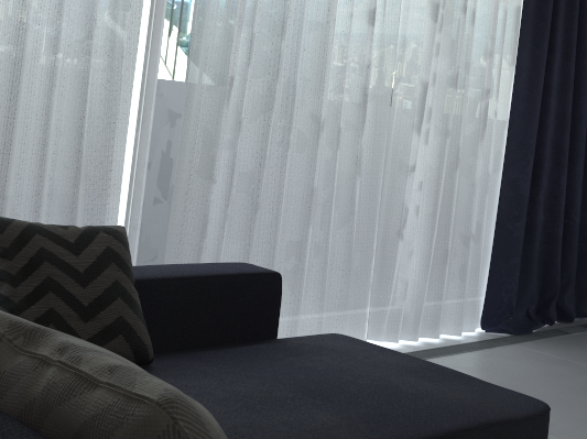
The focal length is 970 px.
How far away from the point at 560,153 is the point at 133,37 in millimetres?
2703

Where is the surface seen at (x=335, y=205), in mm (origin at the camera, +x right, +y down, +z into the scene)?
(175, -61, 4086)

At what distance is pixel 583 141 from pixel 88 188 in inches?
118

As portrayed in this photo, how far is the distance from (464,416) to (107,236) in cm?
99

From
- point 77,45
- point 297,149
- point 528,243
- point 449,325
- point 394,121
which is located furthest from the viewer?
point 528,243

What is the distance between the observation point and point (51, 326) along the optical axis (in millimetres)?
2309

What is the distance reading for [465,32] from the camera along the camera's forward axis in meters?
4.50

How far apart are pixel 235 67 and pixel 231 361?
1.24 meters

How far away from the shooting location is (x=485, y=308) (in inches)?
195

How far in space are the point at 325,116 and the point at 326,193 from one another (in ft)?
1.03

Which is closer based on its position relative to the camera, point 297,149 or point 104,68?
point 104,68

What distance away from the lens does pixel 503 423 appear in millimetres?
2466

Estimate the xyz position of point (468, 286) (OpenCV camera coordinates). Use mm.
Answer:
(858, 324, 4824)

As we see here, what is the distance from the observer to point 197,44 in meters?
3.42

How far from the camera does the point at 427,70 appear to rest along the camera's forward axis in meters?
4.25

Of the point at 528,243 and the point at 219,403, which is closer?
the point at 219,403

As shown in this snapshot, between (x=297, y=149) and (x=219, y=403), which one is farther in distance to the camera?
(x=297, y=149)

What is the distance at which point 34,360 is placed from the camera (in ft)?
3.96

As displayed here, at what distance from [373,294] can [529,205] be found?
125 centimetres

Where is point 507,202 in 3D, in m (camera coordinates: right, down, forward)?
(1.08, -0.08, 4.90)

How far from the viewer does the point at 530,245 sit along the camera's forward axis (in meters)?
5.12

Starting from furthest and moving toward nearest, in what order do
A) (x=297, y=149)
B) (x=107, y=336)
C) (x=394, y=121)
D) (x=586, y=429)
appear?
(x=394, y=121), (x=297, y=149), (x=586, y=429), (x=107, y=336)

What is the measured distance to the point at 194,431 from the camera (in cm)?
103
